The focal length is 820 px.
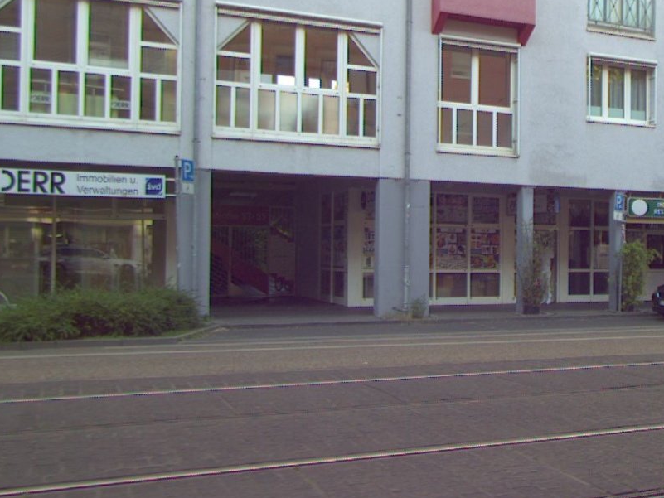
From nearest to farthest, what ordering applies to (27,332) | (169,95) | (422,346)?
(422,346), (27,332), (169,95)

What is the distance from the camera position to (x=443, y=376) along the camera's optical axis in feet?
28.6

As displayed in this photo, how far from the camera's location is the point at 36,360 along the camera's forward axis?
1256 cm

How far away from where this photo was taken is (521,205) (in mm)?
19684

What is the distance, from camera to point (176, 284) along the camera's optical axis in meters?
17.3

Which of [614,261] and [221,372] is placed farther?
[614,261]

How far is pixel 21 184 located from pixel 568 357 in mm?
11070

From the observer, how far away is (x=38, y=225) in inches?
916

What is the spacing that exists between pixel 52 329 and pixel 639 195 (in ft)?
47.5

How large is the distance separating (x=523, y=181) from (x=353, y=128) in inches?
176

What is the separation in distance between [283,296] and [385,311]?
27.2 ft

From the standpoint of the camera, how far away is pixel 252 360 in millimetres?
11778

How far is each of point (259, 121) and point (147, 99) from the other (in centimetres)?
277

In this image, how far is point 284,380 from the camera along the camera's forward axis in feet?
29.5

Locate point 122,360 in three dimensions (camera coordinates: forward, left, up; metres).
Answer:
(12.20, 2.93, -1.51)

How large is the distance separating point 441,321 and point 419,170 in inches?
133

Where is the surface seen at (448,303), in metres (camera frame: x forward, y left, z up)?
(21.83, -3.17, -1.43)

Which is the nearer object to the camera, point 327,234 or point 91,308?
point 91,308

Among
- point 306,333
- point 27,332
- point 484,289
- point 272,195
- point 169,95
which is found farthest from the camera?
point 272,195

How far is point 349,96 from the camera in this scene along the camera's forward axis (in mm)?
18399

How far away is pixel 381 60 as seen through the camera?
18.5 meters

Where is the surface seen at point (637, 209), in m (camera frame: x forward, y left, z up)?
(20.76, -8.10, 1.01)

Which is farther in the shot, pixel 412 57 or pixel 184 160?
pixel 412 57
